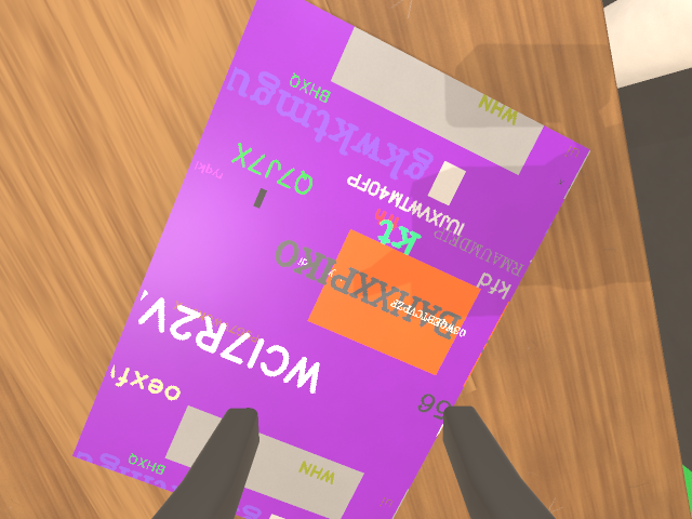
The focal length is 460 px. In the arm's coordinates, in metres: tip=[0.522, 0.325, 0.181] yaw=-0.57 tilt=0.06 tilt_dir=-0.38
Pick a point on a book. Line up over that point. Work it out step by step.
Book: pixel (328, 269)
Where the gripper would land: (335, 306)
Error right in the image ≈ -0.002 m
Error up in the image ≈ 0.016 m
Image right, in the arm's axes = (cos(yaw), sin(yaw)) = (cos(-0.57), sin(-0.57)) = (0.842, -0.540)
Image up, in the arm's axes = (-sin(yaw), cos(yaw)) = (0.540, 0.842)
Move = error right × image right + error up × image up = -0.002 × (0.842, -0.540) + 0.016 × (0.540, 0.842) = (0.007, 0.015) m
Goal = tip + move = (0.522, 0.325) + (0.007, 0.015) = (0.529, 0.340) m
Length of the move = √(0.007² + 0.015²) = 0.017 m
Lined up before the move (within 0.02 m)? 0.017 < 0.02, so yes
